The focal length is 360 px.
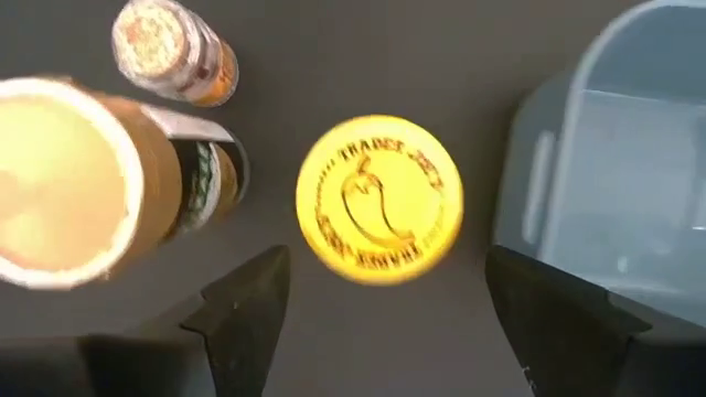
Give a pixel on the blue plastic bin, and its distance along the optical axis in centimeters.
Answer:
(601, 175), 21.1 centimeters

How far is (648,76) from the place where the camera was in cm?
18.0

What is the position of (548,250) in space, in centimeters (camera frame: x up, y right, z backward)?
(-1.9, 7.5, -13.7)

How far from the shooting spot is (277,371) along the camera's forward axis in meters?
0.224

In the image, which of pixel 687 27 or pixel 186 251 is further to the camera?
pixel 186 251

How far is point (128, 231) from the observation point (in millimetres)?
100

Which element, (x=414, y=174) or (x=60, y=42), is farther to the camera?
(x=60, y=42)

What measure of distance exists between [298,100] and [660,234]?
0.763 feet

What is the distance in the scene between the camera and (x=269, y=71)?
20.3 cm

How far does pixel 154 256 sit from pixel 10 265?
11.6cm

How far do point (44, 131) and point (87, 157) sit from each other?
0.013 metres

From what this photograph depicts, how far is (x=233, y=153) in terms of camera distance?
180 mm

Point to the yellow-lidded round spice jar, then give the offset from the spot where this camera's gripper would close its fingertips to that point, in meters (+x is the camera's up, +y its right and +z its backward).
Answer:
(378, 199), offset (0.019, -0.003, 0.007)

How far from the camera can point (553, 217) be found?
135mm

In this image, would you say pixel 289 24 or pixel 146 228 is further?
pixel 289 24

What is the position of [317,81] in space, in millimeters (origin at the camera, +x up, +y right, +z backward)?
(68, -21, -204)

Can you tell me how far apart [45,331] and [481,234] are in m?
0.275

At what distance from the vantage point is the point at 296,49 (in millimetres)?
202

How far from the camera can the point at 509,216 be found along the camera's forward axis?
18.2 centimetres
